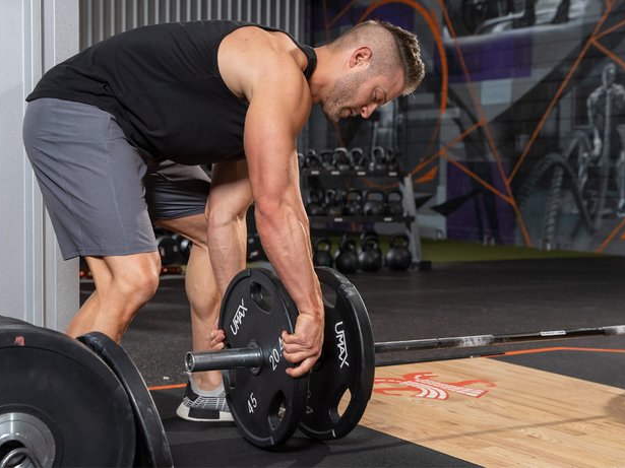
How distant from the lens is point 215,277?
2253mm

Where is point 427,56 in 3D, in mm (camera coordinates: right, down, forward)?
(1214, -1881, 9362)

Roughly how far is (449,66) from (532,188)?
5.49 ft

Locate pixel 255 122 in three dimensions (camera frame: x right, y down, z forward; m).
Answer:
(-0.11, -0.21, 1.68)

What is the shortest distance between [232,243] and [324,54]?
57 cm

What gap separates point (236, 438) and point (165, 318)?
6.93 feet

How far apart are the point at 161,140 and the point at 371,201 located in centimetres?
476

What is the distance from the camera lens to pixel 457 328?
3.97 meters

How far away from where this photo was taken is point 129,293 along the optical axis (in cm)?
183

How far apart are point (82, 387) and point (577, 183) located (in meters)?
6.96

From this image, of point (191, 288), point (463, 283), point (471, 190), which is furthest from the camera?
point (471, 190)

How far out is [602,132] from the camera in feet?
24.8

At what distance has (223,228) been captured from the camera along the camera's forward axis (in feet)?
7.26

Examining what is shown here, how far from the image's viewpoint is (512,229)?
8.45 m

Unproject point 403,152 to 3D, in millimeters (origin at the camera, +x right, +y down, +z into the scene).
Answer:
(999, -889, 9672)

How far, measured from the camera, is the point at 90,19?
8268 mm

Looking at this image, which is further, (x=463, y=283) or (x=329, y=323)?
(x=463, y=283)

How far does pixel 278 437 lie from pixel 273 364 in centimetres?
16

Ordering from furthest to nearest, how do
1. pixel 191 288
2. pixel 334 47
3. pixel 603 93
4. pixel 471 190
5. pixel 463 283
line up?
1. pixel 471 190
2. pixel 603 93
3. pixel 463 283
4. pixel 191 288
5. pixel 334 47

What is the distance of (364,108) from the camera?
1914 mm

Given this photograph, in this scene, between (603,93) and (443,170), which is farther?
(443,170)

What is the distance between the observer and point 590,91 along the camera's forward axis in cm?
761

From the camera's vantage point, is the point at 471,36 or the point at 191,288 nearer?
the point at 191,288
